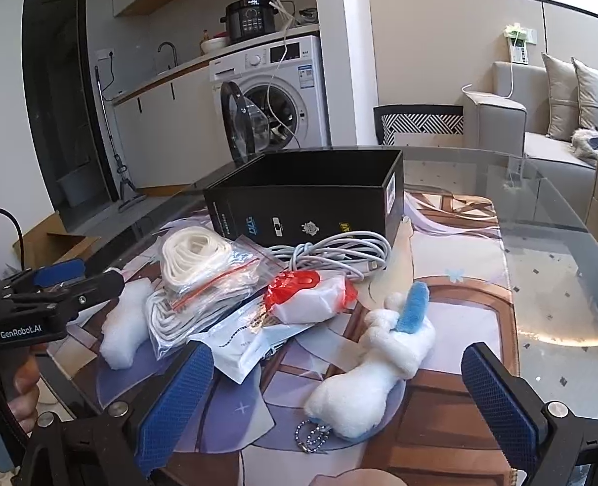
1. Identify the one closer to the camera: pixel column 127, row 272 or pixel column 223, row 24. Answer in a sentence.
Looking at pixel column 127, row 272 and pixel column 223, row 24, what sits nearer the lens is pixel column 127, row 272.
2. In this picture, how far from the camera is pixel column 456, row 50? Answer in a sentence.
Relative to the camera, pixel column 456, row 50 sits at a depth of 1.28 m.
3. Pixel column 223, row 24 to pixel column 331, row 129, how far? Answer in a sentence.
From pixel column 223, row 24 to pixel column 331, row 129 it is 1.35 m.
4. Is pixel column 440, row 108 out past 2 m from the camera? Reply YES or NO.
NO
5. Depth to pixel column 438, row 119, please. Answer in a sentence.
The estimated depth of pixel column 438, row 119 from the camera is 1.53 m.
